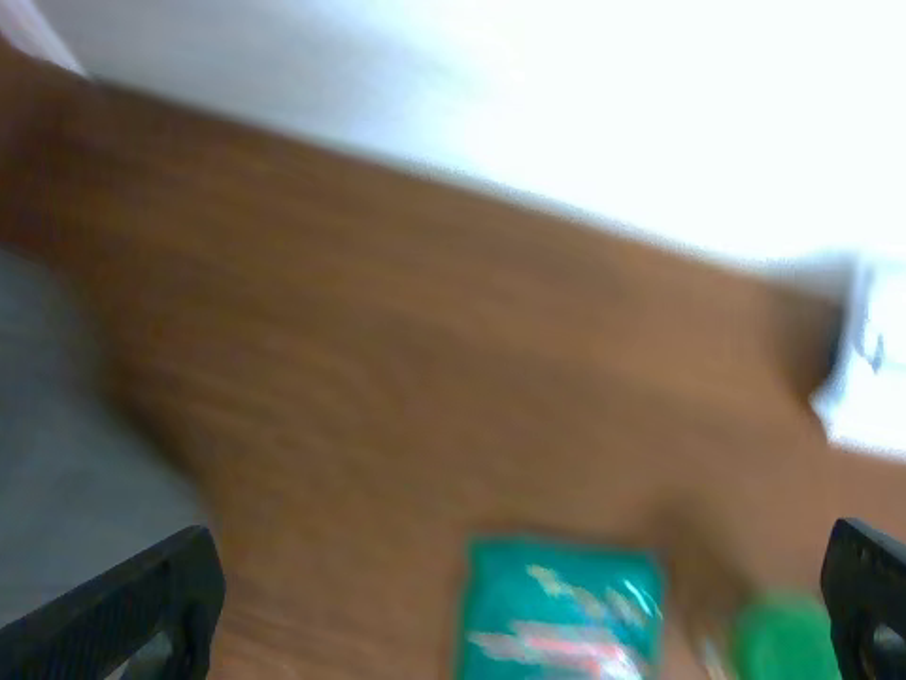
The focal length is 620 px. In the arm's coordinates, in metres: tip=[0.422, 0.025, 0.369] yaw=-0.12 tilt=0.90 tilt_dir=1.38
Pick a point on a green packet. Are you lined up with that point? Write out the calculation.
Green packet: pixel (565, 601)
Going straight down, the gripper lands at: (476, 611)
Error right in the picture ≈ 0.062 m
Error up in the picture ≈ 0.007 m
Picture right, in the arm's axes = (cos(yaw), sin(yaw)) = (cos(-0.12), sin(-0.12)) = (0.993, -0.120)
Picture up, in the arm's axes = (-sin(yaw), cos(yaw)) = (0.120, 0.993)
Move = error right · picture right + error up · picture up = 0.062 · (0.993, -0.120) + 0.007 · (0.120, 0.993) = (0.062, 0.000) m
New position = tip + move = (0.422, 0.025) + (0.062, 0.000) = (0.484, 0.025) m
Length of the move = √(0.062² + 0.000²) = 0.062 m
Lined up (within 0.02 m)? 0.062 ≥ 0.02, so no
